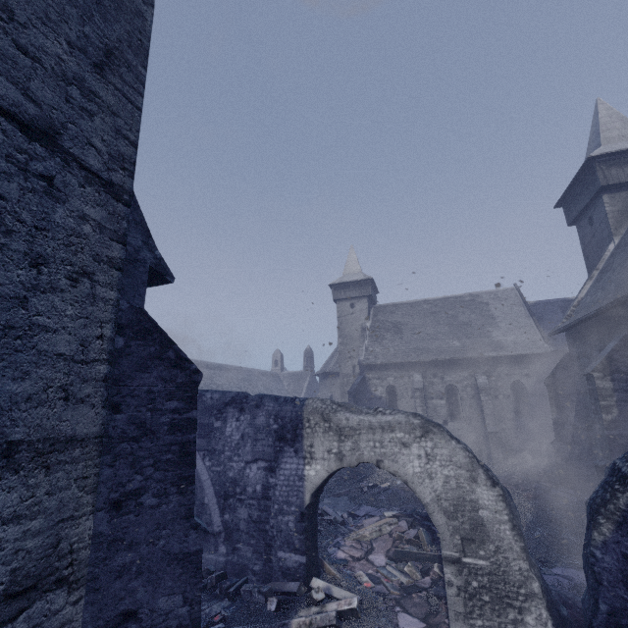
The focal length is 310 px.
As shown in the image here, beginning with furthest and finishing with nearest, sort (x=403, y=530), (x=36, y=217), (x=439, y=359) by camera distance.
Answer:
1. (x=439, y=359)
2. (x=403, y=530)
3. (x=36, y=217)

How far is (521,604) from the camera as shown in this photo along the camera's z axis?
5.25 meters

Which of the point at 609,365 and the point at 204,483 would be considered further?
the point at 609,365

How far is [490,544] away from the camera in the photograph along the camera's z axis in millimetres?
5609

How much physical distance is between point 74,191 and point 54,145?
0.38 metres

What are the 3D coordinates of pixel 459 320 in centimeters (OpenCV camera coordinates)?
(1216, 53, 2620)

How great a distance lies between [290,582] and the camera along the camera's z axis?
266 inches

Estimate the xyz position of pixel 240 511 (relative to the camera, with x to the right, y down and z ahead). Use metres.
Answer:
(-1.84, 4.97, 7.89)

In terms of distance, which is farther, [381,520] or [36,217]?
[381,520]

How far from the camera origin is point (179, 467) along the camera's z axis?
225 inches

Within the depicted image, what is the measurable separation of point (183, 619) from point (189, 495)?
6.08ft

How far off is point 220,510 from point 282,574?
2109 millimetres

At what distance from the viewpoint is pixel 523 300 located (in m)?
25.5

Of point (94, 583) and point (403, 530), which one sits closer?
point (94, 583)

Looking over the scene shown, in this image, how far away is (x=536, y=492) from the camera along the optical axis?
13352 mm

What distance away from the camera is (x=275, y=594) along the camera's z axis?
6.73m

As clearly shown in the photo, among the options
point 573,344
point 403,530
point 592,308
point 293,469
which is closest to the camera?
point 293,469

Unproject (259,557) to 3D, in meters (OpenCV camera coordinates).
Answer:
(-1.29, 5.77, 7.43)

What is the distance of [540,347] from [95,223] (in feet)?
85.9

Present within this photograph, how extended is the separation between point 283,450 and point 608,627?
5.93 meters

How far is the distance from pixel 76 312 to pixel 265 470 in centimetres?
650

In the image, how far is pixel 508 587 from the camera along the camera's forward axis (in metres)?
5.37

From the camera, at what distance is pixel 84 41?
305 centimetres
